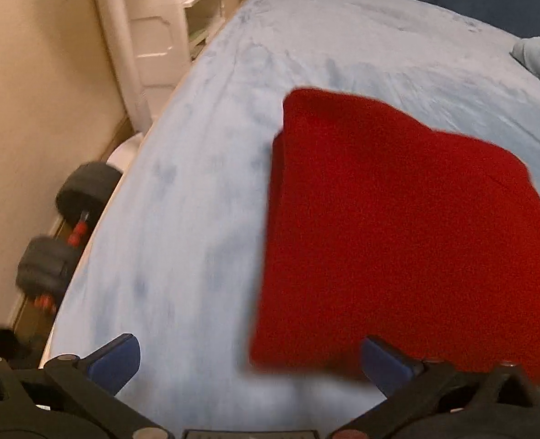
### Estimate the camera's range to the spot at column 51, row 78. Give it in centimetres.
66 cm

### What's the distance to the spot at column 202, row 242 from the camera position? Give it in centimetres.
29 cm

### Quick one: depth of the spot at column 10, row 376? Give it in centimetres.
6 cm

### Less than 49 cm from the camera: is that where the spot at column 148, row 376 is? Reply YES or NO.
YES

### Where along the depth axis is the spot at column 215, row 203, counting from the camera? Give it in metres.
0.31 m

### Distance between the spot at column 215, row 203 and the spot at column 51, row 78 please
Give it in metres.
0.68 m

